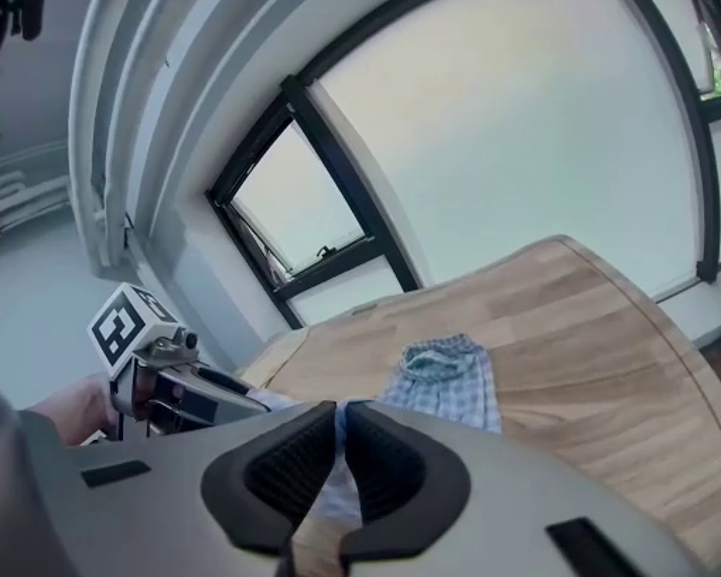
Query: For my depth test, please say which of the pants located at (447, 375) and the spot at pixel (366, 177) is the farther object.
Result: The farther one is the spot at pixel (366, 177).
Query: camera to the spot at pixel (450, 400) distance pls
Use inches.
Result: It's about 10.7 inches away.
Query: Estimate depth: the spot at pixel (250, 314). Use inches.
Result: Somewhere near 49.9 inches.
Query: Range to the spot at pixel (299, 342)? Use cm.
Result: It's about 83.3 centimetres away.
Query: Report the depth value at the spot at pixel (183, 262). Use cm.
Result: Roughly 126.5 centimetres.
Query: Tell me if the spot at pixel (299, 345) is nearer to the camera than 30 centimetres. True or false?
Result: false
